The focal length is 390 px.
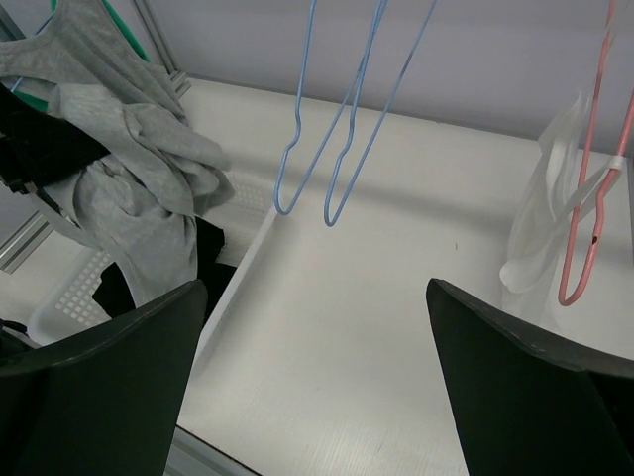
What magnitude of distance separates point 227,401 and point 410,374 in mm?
256

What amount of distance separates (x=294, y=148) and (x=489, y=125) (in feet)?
1.314

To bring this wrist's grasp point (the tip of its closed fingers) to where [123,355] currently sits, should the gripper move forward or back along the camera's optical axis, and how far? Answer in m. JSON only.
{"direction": "back", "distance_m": 0.060}

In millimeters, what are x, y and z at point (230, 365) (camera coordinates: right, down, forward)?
(-129, 179, 564)

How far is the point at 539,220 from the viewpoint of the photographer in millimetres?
394

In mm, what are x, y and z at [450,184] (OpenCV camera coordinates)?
(240, -105, 700)

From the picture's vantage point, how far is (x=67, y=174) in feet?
1.143

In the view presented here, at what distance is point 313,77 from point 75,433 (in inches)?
35.50

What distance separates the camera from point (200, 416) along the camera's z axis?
1.735 feet

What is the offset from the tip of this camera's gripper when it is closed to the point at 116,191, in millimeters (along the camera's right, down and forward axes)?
(-192, -67, 219)

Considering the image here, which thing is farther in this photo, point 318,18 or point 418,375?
point 318,18

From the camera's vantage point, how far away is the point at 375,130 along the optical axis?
0.790m

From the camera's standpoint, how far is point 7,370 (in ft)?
0.210

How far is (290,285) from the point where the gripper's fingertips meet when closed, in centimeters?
48.2

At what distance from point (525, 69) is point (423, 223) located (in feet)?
1.063

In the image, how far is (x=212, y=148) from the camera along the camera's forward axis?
432 mm

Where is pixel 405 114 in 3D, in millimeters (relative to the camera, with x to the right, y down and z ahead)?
(192, -281, 845)

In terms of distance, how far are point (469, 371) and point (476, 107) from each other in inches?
30.27

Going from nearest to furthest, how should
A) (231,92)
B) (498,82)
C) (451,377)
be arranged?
1. (451,377)
2. (498,82)
3. (231,92)

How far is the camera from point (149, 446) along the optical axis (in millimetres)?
102

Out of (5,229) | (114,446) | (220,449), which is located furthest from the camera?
(5,229)

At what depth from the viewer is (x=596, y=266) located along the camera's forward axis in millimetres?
576

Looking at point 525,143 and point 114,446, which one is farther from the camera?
point 525,143

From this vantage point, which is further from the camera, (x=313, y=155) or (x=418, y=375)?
(x=313, y=155)

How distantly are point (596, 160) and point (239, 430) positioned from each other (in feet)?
2.460

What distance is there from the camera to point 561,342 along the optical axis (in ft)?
0.283

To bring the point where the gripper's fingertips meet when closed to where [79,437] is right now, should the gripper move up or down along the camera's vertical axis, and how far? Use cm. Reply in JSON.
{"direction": "down", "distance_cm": 2.0}
